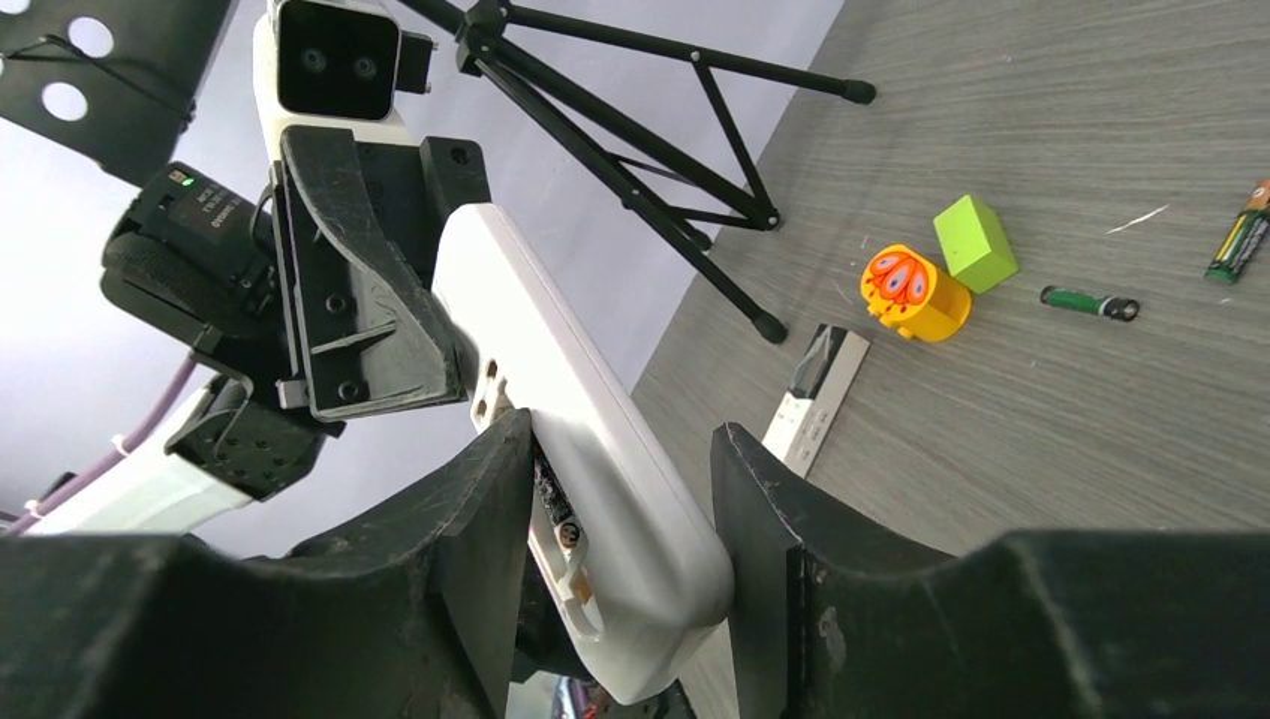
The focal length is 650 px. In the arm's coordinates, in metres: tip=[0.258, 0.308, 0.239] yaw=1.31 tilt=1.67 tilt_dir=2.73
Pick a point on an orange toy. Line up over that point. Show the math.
Orange toy: pixel (918, 300)
Spot straight below the gripper: (625, 434)
Offset right in the picture ~ 0.009 m
Offset up in the picture ~ 0.194 m
Picture right, in the arm's axes = (cos(yaw), sin(yaw)) = (cos(1.31), sin(1.31)) = (0.258, 0.966)
Picture up, in the arm's axes = (-sin(yaw), cos(yaw)) = (-0.966, 0.258)
Move = offset right * picture right + offset up * picture up = 0.009 * (0.258, 0.966) + 0.194 * (-0.966, 0.258) = (-0.185, 0.059) m
New position = tip + move = (0.258, 0.308) + (-0.185, 0.059) = (0.073, 0.367) m
Length of the move = sqrt((-0.185)**2 + 0.059**2) = 0.194 m
Lined up before moving (within 0.02 m)? 0.194 >= 0.02, so no
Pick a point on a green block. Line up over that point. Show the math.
Green block: pixel (981, 261)
Spot straight below the gripper: (625, 434)
Offset right in the picture ~ 0.045 m
Offset up in the picture ~ 0.196 m
Picture right, in the arm's axes = (cos(yaw), sin(yaw)) = (cos(1.31), sin(1.31)) = (0.258, 0.966)
Picture up, in the arm's axes = (-sin(yaw), cos(yaw)) = (-0.966, 0.258)
Move = offset right * picture right + offset up * picture up = 0.045 * (0.258, 0.966) + 0.196 * (-0.966, 0.258) = (-0.178, 0.094) m
New position = tip + move = (0.258, 0.308) + (-0.178, 0.094) = (0.080, 0.402) m
Length of the move = sqrt((-0.178)**2 + 0.094**2) = 0.201 m
Lined up before moving (within 0.02 m)? 0.201 >= 0.02, so no
